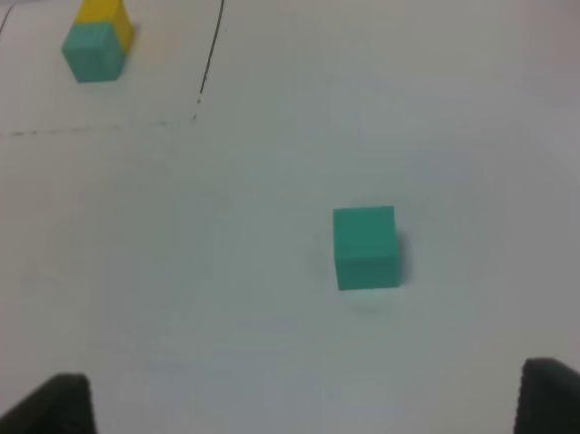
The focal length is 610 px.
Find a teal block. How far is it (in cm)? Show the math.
Position in the image: (365, 238)
Opposite edges: (364, 208), (368, 287)
Size in the image = sqrt((368 - 364)^2 + (287 - 208)^2) = 79 px
Real size: about 5.3 cm
Depth = focal length * real size / size in the image = 610 * 5.3 / 79 = 40.9 cm
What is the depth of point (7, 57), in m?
0.656
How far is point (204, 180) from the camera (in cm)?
50.4
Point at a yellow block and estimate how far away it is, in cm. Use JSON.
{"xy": [92, 15], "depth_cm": 61.7}
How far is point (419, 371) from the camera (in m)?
0.374
